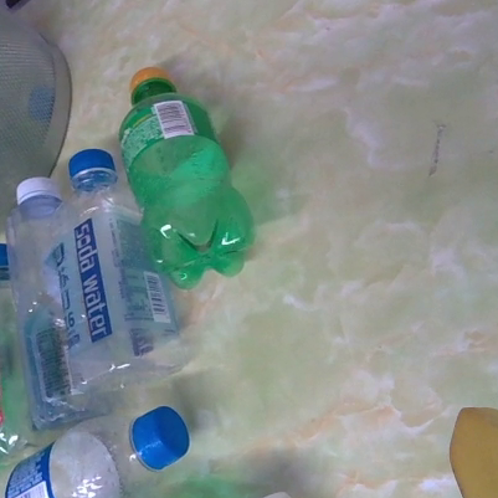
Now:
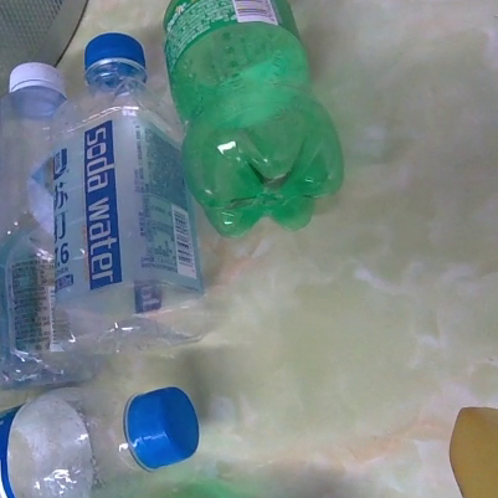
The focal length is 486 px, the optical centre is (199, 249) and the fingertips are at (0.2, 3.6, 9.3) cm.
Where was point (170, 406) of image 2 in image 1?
[162, 419]
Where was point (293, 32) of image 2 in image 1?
[208, 136]
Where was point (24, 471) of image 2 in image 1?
[63, 485]
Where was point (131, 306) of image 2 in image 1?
[129, 351]
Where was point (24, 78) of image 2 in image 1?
[27, 191]
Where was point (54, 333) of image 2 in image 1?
[72, 380]
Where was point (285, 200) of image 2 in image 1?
[216, 257]
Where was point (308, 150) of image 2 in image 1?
[223, 221]
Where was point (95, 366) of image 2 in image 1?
[110, 403]
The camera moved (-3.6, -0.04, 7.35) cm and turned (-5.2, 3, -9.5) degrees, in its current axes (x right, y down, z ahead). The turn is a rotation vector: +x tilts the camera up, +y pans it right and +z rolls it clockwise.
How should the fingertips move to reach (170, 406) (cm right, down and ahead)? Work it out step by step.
In image 1: (162, 419)
Lens distortion: small
Without the rotation = (162, 419) rotated by (5.2, -3, 9.5) degrees = (114, 362)
Shift in x = 114 - 170 = -56 px
Pixels from centre = 114 - 199 = -85 px
Depth = (focal length * move right - pixels from centre * move ahead) / shift = (486 * (-3.6) - (-85) * 7.35) / (-56) = (-1749.6 - (-624.75)) / (-56) = -1124.85 / (-56) = 20.1 cm
Right of the camera = (x - centre x) * depth / focal length = (170 - 199) * 20.1 / 486 = -1.2 cm
Down from the camera = (y - centre y) * depth / focal length = (406 - 249) * 20.1 / 486 = 6.5 cm
From the fingertips = (right, down, depth) - fingertips = (-1.2, 6.5, 20.1) - (0.2, 3.6, 9.3) = (-1.4, 2.9, 10.8) cm
Would the fingertips close on that exact spot? no
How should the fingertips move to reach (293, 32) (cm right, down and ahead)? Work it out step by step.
In image 1: (208, 136)
Lens distortion: small
Without the rotation = (208, 136) rotated by (5.2, -3, 9.5) degrees = (205, 90)
Shift in x = 205 - 293 = -88 px
Pixels from centre = 205 - 199 = 6 px
Depth = (focal length * move right - pixels from centre * move ahead) / shift = (486 * (-3.6) - 6 * 7.35) / (-88) = (-1749.6 - 44.1) / (-88) = -1793.7 / (-88) = 20.4 cm
Right of the camera = (x - centre x) * depth / focal length = (293 - 199) * 20.4 / 486 = 3.9 cm
Down from the camera = (y - centre y) * depth / focal length = (32 - 249) * 20.4 / 486 = -9.1 cm
From the fingertips = (right, down, depth) - fingertips = (3.9, -9.1, 20.4) - (0.2, 3.6, 9.3) = (3.7, -12.7, 11.1) cm
Would the fingertips close on that exact spot? no
